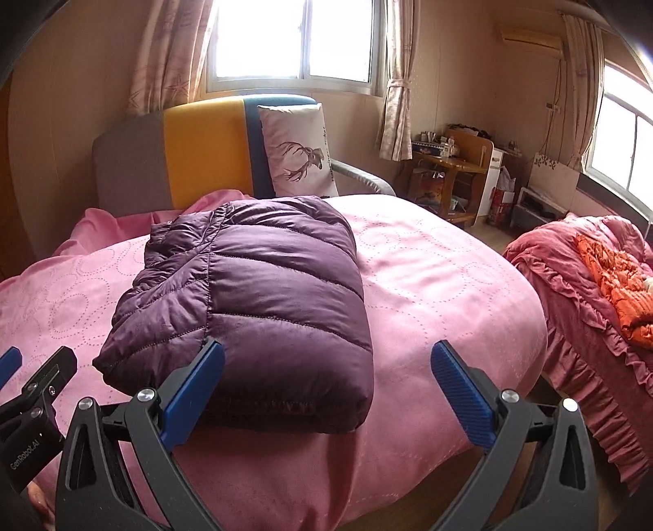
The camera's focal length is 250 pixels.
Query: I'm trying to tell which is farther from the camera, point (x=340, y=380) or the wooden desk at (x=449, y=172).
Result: It's the wooden desk at (x=449, y=172).
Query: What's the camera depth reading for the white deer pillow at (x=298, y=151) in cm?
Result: Depth: 108.9 cm.
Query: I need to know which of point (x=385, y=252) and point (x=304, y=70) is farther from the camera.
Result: Point (x=304, y=70), it's more distant.
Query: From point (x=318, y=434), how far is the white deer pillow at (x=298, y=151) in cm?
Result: Straight line: 115.4 cm.
